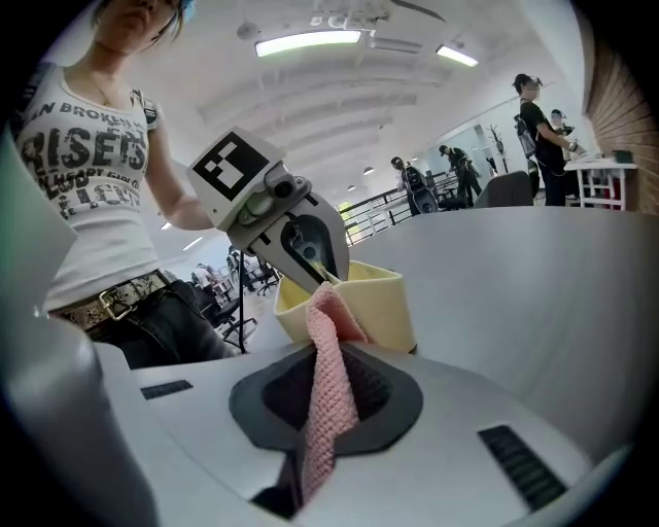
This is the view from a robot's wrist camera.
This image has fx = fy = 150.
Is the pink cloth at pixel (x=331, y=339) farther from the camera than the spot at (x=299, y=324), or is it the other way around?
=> the spot at (x=299, y=324)
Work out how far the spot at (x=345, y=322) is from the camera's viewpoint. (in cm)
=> 11.2 centimeters
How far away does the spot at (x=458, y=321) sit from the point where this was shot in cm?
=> 13.8 centimeters
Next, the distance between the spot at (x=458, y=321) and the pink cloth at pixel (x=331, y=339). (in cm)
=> 15.0 centimeters
